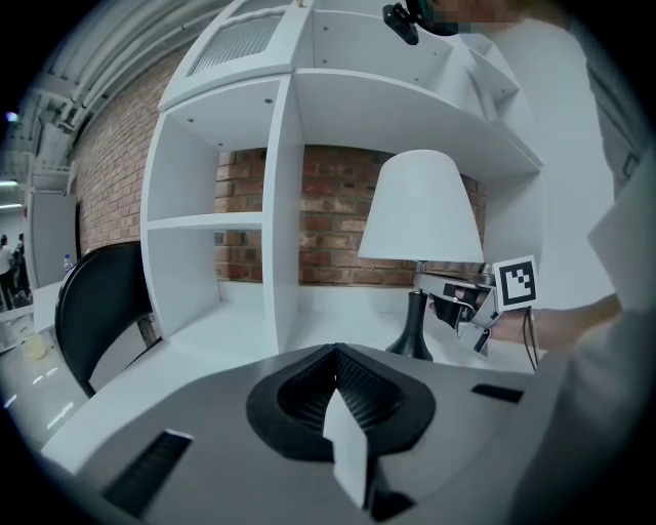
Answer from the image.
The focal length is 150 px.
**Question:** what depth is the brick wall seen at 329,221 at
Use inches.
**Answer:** The depth is 19.3 in.

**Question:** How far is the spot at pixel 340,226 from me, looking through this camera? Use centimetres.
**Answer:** It's about 49.3 cm away.

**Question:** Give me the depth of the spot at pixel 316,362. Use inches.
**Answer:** I'd say 3.2 in.

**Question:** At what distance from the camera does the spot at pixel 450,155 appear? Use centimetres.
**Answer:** Its depth is about 32.6 cm.

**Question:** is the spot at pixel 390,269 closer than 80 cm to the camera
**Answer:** yep

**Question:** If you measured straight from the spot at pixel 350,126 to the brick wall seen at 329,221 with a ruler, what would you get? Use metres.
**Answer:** Close to 0.277 m.

